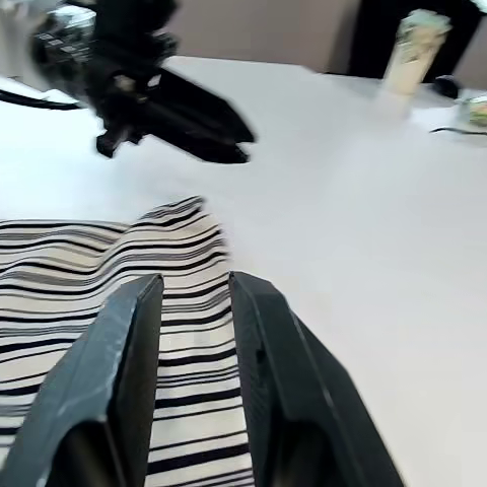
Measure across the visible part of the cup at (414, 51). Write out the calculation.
True size ≈ 9.1 cm
Endpoints: (396, 42), (432, 61)
Size in pixels = √((432 − 396)² + (61 − 42)²) = 41 px
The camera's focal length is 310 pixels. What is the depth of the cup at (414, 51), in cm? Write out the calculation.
Depth = focal length × true size ÷ size in pixels = 310 × 9.1 ÷ 41 = 68.8 cm
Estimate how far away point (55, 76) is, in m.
0.22
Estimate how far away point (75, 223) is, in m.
0.25
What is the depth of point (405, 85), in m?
0.70
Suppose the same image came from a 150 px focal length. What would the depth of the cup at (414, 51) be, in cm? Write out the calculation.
Depth = focal length × true size ÷ size in pixels = 150 × 9.1 ÷ 41 = 33.3 cm
